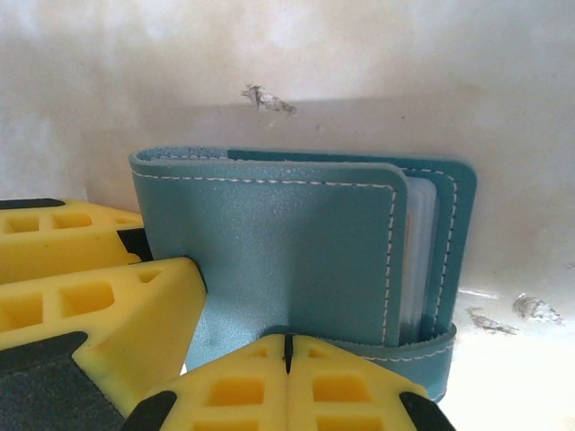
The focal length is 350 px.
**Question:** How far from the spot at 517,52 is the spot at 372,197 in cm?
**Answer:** 3.7 centimeters.

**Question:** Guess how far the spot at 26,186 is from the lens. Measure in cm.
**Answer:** 12.8 centimeters.

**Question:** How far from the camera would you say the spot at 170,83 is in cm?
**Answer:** 9.0 centimeters.

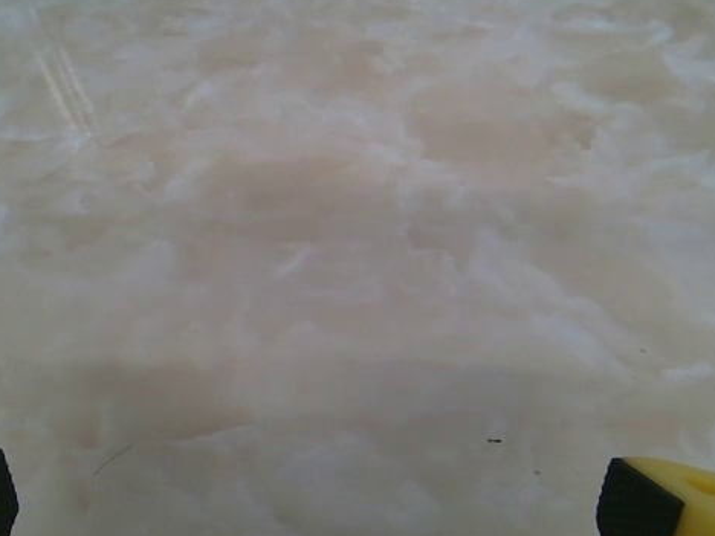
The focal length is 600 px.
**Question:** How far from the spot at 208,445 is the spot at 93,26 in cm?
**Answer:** 24.4 centimeters.

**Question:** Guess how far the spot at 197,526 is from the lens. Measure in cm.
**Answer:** 14.8 centimeters.

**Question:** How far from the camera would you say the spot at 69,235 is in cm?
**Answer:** 21.0 centimeters.

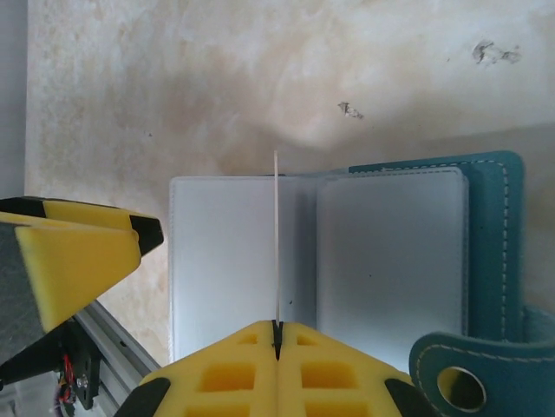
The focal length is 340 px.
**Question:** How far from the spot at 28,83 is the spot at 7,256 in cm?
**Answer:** 58.9 centimeters.

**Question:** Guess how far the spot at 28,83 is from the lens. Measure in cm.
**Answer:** 54.7 centimeters.

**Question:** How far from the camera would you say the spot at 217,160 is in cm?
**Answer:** 21.0 centimeters.

